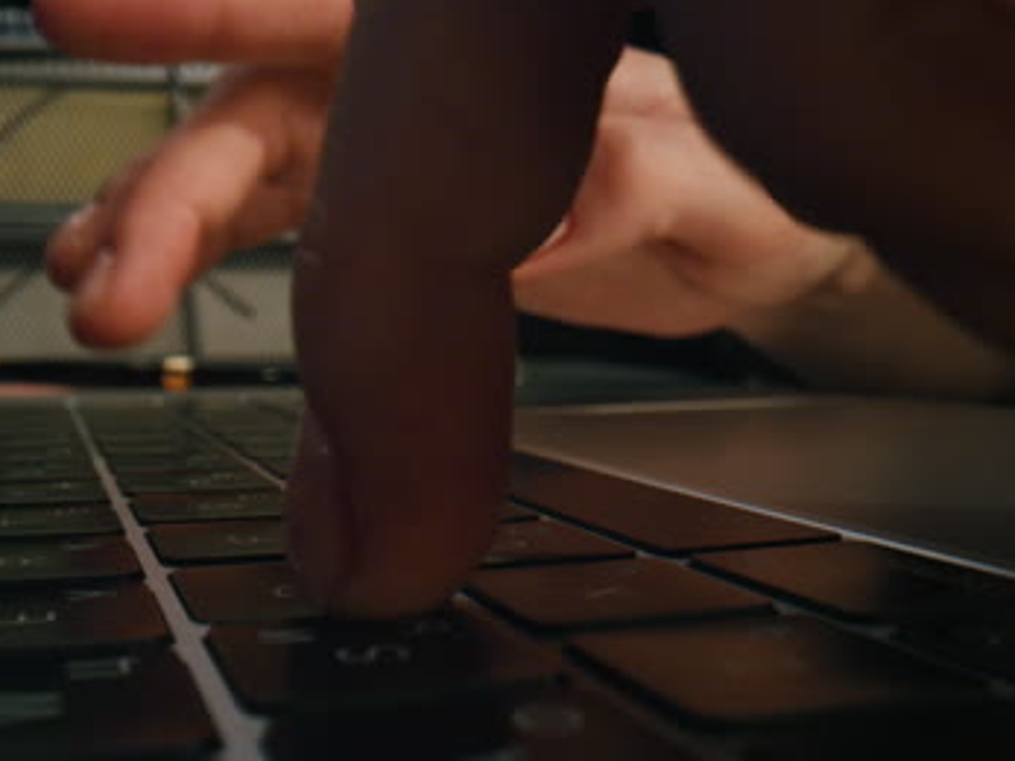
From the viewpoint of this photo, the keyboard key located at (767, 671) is 0.084 m away.
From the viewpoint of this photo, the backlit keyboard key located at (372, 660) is 0.087 m away.
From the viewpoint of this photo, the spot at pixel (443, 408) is 0.099 m away.
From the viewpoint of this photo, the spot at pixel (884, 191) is 0.081 m away.
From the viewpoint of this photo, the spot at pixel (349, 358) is 0.098 m away.
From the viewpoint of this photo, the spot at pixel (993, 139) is 0.078 m away.
